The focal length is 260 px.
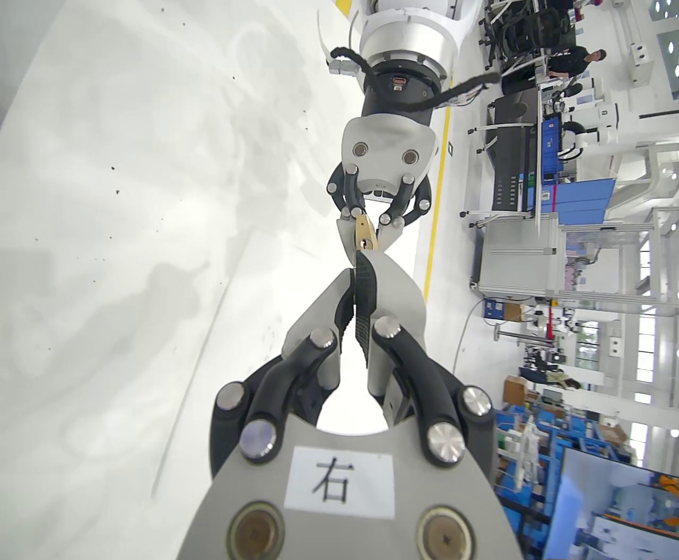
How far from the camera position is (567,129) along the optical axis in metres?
2.958

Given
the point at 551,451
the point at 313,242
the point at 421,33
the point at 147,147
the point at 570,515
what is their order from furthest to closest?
1. the point at 551,451
2. the point at 570,515
3. the point at 313,242
4. the point at 147,147
5. the point at 421,33

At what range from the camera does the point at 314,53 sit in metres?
0.355

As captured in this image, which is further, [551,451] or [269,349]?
[551,451]

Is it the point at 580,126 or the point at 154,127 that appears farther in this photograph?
the point at 580,126

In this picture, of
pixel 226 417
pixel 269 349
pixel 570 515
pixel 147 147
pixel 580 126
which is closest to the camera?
pixel 226 417

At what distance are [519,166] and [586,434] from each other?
4.852m

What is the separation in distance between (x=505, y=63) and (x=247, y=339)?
19.008 ft

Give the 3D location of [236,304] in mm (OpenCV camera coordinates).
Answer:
(-126, 45, 290)

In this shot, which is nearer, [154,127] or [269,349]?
[154,127]

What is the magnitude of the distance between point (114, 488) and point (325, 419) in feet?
0.881

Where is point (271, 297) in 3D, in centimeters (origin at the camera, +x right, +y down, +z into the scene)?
(-9.3, 4.0, 32.2)

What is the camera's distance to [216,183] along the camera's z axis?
27.1 centimetres

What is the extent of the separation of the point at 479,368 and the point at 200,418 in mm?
4155

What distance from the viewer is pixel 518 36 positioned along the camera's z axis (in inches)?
127.24

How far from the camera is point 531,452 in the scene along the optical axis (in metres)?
2.285

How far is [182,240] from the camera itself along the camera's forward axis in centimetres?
25.0

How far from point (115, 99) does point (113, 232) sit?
4.74 inches

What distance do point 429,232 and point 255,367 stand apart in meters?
2.177

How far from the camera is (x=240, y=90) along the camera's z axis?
282mm

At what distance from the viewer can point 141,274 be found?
0.227m

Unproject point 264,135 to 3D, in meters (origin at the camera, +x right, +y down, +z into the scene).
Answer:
(-0.100, -0.163, 0.307)

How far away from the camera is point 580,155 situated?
9.914ft
